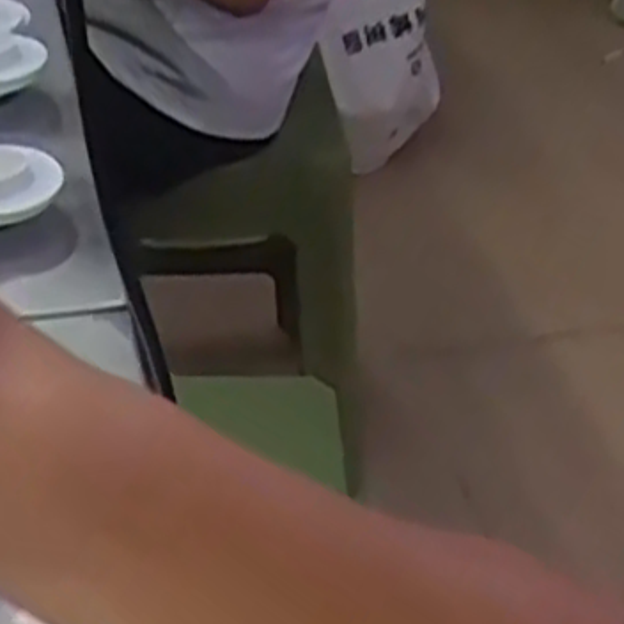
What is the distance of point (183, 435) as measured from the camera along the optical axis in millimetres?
248

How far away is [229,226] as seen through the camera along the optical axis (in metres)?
1.28

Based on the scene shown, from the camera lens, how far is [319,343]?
1.40 metres

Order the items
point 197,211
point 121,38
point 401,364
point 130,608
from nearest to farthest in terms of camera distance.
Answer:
point 130,608 → point 121,38 → point 197,211 → point 401,364

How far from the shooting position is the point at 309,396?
924 millimetres

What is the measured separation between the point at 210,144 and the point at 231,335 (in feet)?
2.17

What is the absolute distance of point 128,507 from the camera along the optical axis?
235 millimetres

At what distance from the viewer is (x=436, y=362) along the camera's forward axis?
1771 mm

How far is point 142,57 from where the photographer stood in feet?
3.76

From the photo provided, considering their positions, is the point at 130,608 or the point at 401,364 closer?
the point at 130,608

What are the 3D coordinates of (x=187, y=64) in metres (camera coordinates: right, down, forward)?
(-0.123, -0.241, 1.149)

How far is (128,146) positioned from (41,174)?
0.64m

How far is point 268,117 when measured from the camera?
128.6 centimetres

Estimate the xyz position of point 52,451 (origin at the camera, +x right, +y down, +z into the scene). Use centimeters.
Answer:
(-5.0, 2.7, 21.8)

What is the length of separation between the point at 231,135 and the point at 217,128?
24 millimetres

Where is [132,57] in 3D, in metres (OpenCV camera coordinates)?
(-0.177, -0.249, 1.147)

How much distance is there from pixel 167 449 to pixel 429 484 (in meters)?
1.71

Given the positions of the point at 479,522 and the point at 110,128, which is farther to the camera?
the point at 479,522

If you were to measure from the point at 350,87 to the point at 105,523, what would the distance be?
2.15m

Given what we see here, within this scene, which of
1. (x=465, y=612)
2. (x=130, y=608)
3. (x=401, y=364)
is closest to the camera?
(x=130, y=608)

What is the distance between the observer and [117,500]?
23.3 cm

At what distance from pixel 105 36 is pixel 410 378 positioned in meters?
0.84

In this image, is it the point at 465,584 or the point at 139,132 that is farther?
the point at 139,132
